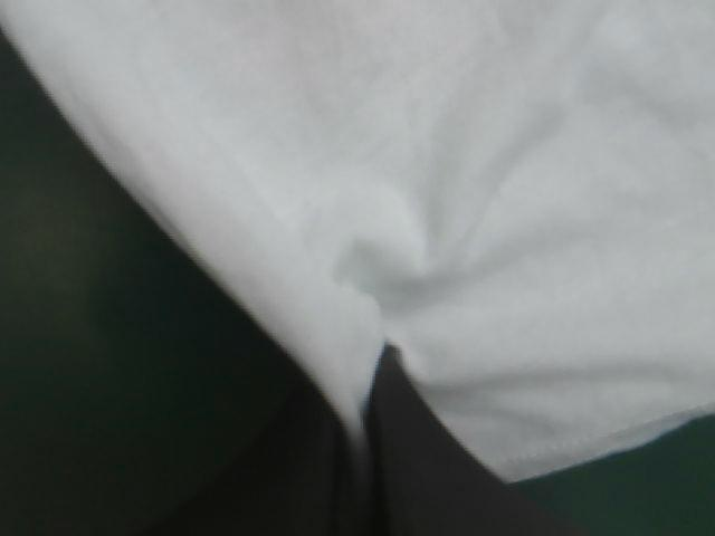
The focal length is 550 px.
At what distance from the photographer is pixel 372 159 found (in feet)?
0.356

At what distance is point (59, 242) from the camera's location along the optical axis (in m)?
0.103

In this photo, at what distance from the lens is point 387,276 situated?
0.361 ft

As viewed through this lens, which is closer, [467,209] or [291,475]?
[291,475]

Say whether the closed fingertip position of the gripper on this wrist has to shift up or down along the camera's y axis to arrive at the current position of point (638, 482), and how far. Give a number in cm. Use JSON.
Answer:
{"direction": "down", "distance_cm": 2.5}

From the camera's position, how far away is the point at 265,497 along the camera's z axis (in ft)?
0.215

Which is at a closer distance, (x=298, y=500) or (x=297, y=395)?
(x=298, y=500)

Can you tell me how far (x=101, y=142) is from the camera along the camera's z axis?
0.327ft

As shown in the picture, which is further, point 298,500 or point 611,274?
point 611,274

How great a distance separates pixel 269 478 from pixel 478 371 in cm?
5.6

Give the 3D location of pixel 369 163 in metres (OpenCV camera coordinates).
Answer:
(0.003, -0.015, 0.109)

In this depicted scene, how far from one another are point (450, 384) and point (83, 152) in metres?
0.083

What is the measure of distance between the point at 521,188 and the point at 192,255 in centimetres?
6.6

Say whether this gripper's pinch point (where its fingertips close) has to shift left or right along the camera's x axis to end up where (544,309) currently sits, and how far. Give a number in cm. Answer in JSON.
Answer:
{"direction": "right", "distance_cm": 3.8}

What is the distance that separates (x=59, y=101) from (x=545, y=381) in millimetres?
108

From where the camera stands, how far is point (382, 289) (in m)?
0.111

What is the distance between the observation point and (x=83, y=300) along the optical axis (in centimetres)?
10.7

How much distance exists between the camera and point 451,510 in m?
0.063

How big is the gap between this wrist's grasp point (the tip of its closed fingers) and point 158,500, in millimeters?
50

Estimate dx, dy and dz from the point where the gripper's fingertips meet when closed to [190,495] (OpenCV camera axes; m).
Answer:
(-0.037, 0.024, 0.001)

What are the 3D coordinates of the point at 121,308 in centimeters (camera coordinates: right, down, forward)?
(-4.5, 1.3, 10.8)

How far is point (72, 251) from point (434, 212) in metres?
0.069

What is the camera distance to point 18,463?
0.116 m

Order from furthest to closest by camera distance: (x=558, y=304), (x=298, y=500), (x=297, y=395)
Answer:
(x=558, y=304), (x=297, y=395), (x=298, y=500)

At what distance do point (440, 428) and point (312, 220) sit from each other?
0.151 feet

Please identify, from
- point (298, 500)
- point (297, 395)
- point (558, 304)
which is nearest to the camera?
point (298, 500)

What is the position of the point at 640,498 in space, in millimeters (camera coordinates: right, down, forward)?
(67, 60, 131)
